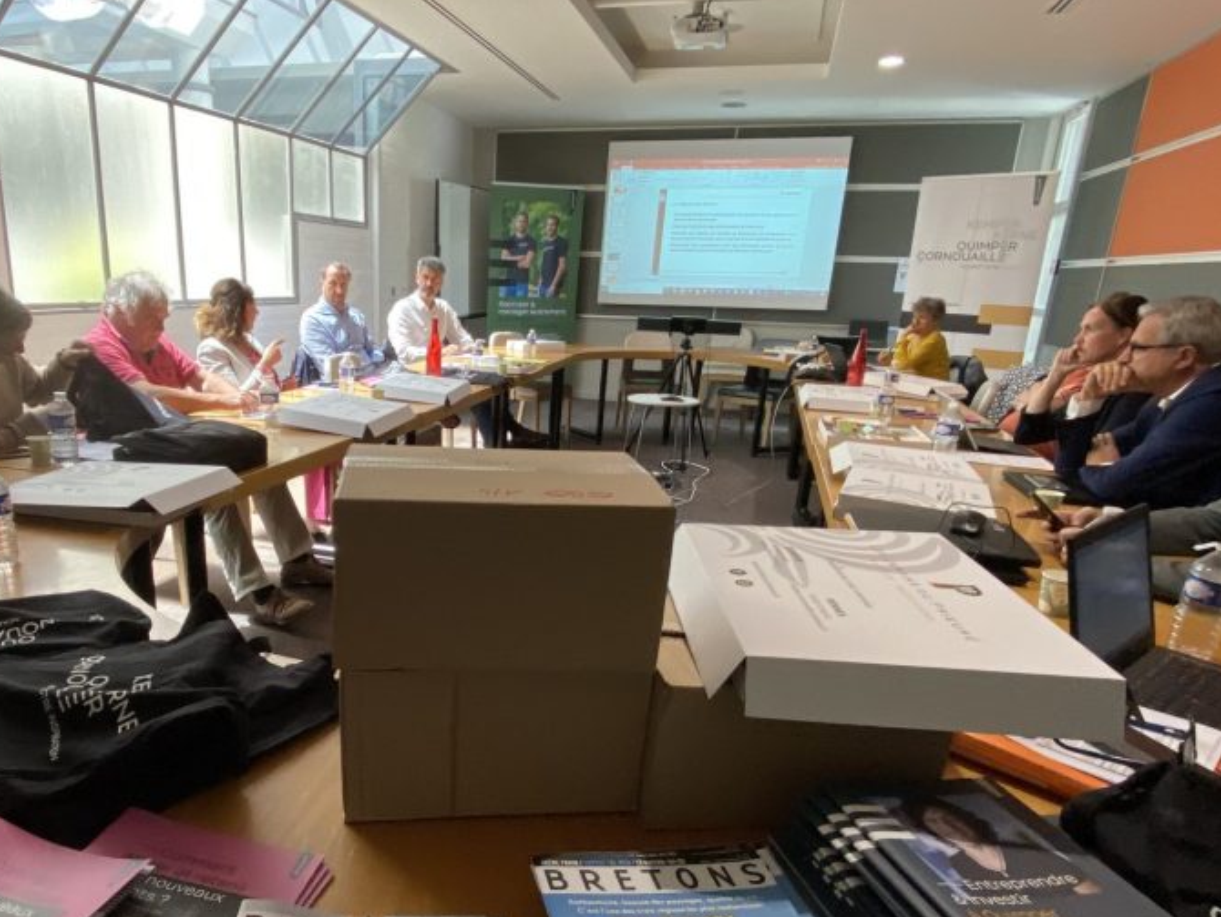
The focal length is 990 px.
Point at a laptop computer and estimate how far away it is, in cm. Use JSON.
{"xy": [1190, 680], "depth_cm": 100.2}
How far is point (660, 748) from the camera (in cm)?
72.4
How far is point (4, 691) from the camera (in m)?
0.771
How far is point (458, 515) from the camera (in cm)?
66.1
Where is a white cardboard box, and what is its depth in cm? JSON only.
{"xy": [879, 633], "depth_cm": 69.1}
